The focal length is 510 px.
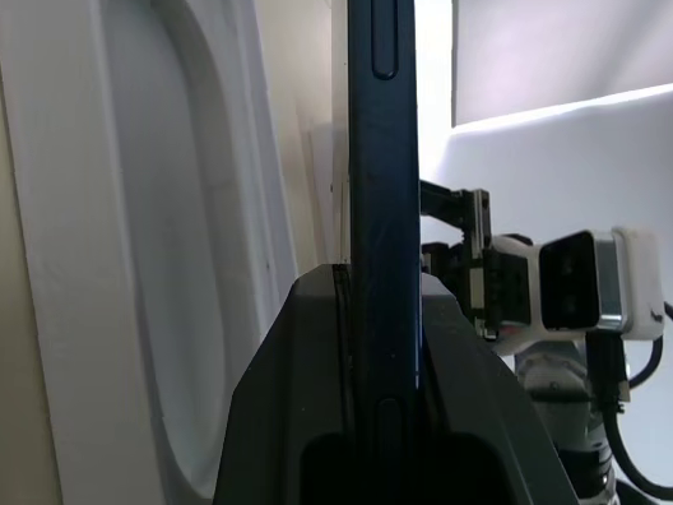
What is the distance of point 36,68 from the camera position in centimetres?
10.3

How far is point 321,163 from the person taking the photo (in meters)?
0.375

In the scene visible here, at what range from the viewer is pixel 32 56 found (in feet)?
0.338

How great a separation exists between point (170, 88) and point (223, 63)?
3.7 cm

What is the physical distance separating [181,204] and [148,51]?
51mm

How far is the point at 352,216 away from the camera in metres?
0.064

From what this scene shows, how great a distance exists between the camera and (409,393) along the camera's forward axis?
62 mm

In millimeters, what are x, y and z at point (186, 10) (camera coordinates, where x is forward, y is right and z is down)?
(177, -54, -88)

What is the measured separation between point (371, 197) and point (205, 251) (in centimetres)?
12.6

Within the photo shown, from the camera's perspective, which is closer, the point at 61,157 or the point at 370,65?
the point at 370,65

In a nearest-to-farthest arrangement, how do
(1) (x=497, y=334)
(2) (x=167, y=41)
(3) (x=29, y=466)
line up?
(3) (x=29, y=466) → (2) (x=167, y=41) → (1) (x=497, y=334)

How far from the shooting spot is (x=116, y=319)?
0.110 meters

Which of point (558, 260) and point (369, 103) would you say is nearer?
point (369, 103)

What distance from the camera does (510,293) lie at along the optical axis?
24.6cm

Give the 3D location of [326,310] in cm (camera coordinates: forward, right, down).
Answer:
(7.5, -0.1, 0.9)

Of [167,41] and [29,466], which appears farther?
[167,41]

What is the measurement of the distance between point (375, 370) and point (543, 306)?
0.202m

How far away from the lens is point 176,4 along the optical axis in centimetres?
17.4

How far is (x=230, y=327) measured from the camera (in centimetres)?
18.3

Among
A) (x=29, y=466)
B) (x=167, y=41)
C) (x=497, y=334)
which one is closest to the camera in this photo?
(x=29, y=466)

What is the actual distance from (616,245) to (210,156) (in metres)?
0.173

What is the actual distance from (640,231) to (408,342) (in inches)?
7.81

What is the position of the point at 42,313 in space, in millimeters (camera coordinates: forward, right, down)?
(99, -60, 12)
